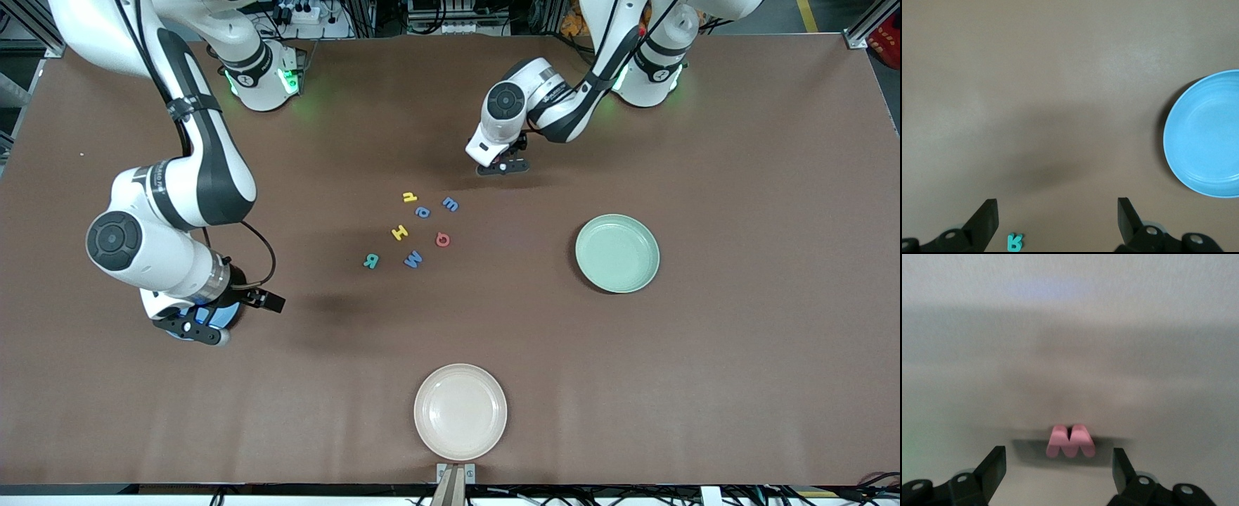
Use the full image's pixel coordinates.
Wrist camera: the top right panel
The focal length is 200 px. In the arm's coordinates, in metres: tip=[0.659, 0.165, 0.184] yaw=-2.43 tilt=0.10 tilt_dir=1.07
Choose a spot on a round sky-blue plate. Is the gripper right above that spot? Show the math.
Round sky-blue plate: pixel (1204, 133)
Going straight down, the gripper lands at: (1074, 145)
Offset right in the image ~ 0.212 m
Offset up in the image ~ 0.022 m
Image right, in the arm's axes = (cos(yaw), sin(yaw)) = (cos(-2.43), sin(-2.43)) = (-0.757, -0.653)
Image up, in the arm's axes = (-sin(yaw), cos(yaw)) = (0.653, -0.757)
Move = offset right * image right + offset up * image up = 0.212 * (-0.757, -0.653) + 0.022 * (0.653, -0.757) = (-0.146, -0.155) m
Target = tip + move = (0.659, 0.165) + (-0.146, -0.155) = (0.513, 0.010) m
Length of the move = sqrt((-0.146)**2 + (-0.155)**2) = 0.213 m
Lined up (within 0.02 m)? 0.213 >= 0.02, so no
